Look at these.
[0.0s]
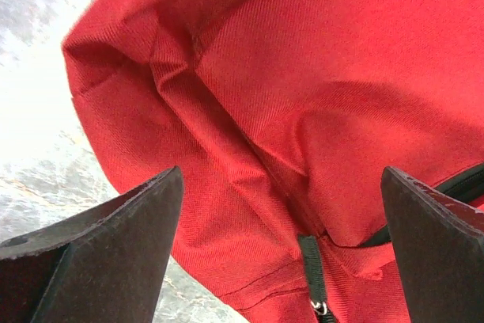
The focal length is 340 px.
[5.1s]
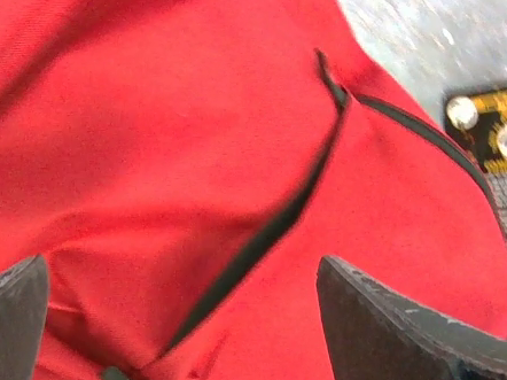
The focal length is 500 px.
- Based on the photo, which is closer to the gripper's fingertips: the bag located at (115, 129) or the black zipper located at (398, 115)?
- The bag
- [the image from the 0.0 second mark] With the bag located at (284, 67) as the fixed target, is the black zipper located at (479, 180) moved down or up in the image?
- Up
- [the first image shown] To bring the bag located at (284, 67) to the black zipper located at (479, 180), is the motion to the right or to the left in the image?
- Right
